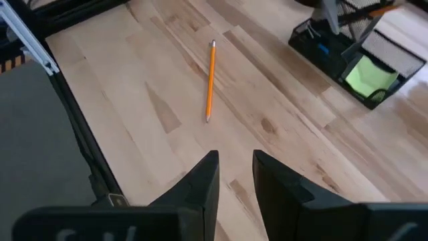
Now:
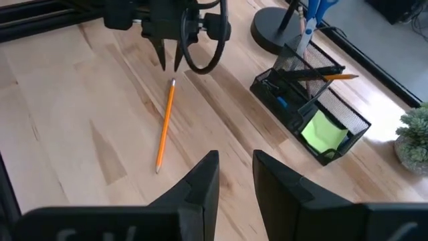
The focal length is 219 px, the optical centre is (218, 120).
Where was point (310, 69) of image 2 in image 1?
[355, 11]
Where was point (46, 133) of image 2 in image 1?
[112, 95]
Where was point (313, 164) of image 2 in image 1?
[359, 109]
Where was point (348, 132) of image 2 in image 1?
[398, 75]
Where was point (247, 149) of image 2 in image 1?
[290, 98]
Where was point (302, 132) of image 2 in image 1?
[346, 79]
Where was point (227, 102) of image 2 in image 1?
[267, 57]
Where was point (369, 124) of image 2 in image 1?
[424, 62]
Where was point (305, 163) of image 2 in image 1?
[351, 109]
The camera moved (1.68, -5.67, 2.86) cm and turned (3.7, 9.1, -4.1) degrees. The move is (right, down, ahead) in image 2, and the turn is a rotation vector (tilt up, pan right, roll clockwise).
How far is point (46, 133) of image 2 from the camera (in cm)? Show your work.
Same point in image 1: (112, 95)
Lens distortion: small
Without the rotation = (112, 95) rotated by (-3.7, -9.1, 4.1) degrees = (68, 98)
Shift in y = 98 − 133 = -35 px
Pixels from centre = 98 − 120 = -22 px
Depth = (focal length × move down − pixels from centre × move ahead) / shift = (219 × (-5.67) − (-22) × 2.86) / (-35) = (-1241.73 − (-62.92)) / (-35) = -1178.81 / (-35) = 33.7 cm
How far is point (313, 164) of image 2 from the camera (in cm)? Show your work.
Same point in image 1: (359, 109)
Lens distortion: small
Without the rotation = (359, 109) rotated by (-3.7, -9.1, 4.1) degrees = (314, 132)
Shift in y = 132 − 164 = -32 px
Pixels from centre = 132 − 120 = 12 px
Depth = (focal length × move down − pixels from centre × move ahead) / shift = (219 × (-5.67) − 12 × 2.86) / (-32) = (-1241.73 − 34.32) / (-32) = -1276.05 / (-32) = 39.9 cm
